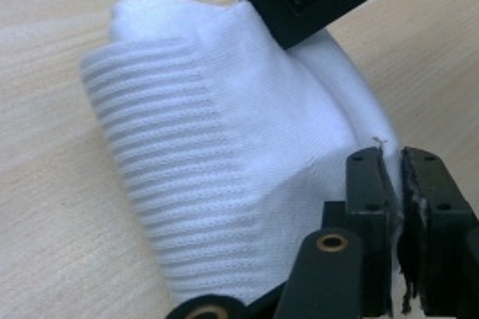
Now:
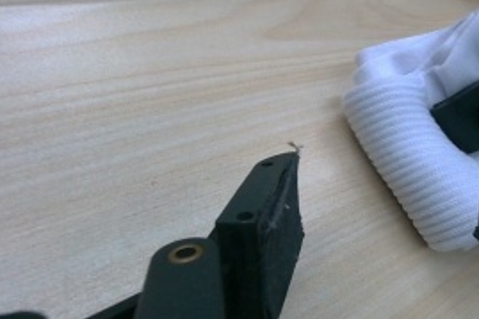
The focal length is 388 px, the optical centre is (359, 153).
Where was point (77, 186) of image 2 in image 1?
out of view
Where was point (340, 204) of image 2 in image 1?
[76, 277]
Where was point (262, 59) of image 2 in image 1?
out of view
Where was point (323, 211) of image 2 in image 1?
[41, 299]
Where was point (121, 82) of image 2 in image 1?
out of view
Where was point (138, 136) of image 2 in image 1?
out of view
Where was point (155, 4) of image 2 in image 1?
out of view
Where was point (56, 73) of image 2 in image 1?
out of view
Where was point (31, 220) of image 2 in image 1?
out of view
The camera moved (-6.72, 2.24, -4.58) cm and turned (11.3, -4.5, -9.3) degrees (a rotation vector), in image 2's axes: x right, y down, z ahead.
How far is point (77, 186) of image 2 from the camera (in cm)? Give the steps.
In image 1: out of view, so can't triangulate
Depth ≈ 11.6 cm
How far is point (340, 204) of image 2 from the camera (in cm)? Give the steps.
In image 1: (76, 277)
Lens distortion: small
Corrected for the turn = (76, 277) rotated by (-11.3, 4.5, 9.3) degrees = (80, 310)
Parallax in x = 80 − 340 = -260 px
Pixels from centre = 80 − 359 = -279 px
Depth = (focal length × move right − pixels from centre × move ahead) ÷ parallax = (388 × (-6.72) − (-279) × (-4.58)) ÷ (-260) = (-2607.36 − 1277.82) ÷ (-260) = -3885.18 ÷ (-260) = 14.9 cm
